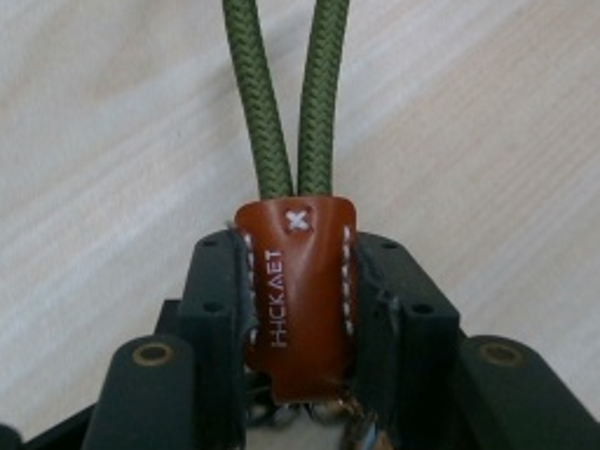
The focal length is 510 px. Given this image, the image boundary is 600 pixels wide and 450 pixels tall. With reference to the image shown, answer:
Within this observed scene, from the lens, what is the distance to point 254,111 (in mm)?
100

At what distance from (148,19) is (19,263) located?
7.2 centimetres

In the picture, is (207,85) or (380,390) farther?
(207,85)

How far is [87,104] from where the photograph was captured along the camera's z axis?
5.02 inches

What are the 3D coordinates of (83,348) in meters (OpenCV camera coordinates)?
(-0.051, 0.029, 0.116)

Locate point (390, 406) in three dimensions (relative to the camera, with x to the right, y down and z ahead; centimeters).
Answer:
(1.4, 2.8, 8.0)

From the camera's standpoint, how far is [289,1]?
0.141 m

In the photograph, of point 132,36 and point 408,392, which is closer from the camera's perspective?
point 408,392

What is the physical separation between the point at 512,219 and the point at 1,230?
130 mm

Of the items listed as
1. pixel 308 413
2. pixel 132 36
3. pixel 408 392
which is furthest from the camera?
pixel 132 36

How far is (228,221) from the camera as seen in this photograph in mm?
125

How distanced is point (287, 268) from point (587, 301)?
0.288 ft

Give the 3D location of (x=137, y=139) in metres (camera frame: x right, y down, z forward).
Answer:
(-0.042, -0.022, 0.128)

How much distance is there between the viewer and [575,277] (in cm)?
13.8

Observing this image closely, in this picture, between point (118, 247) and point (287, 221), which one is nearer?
point (287, 221)

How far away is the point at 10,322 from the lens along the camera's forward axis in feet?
0.375

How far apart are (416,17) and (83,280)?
0.114 metres

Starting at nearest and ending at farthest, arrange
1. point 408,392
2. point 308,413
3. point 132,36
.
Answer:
point 408,392
point 308,413
point 132,36

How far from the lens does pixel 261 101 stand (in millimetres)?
100

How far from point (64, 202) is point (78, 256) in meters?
0.014

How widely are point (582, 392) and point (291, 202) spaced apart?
9.2 cm

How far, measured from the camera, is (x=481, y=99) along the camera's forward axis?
5.67 inches

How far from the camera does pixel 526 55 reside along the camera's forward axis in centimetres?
14.9
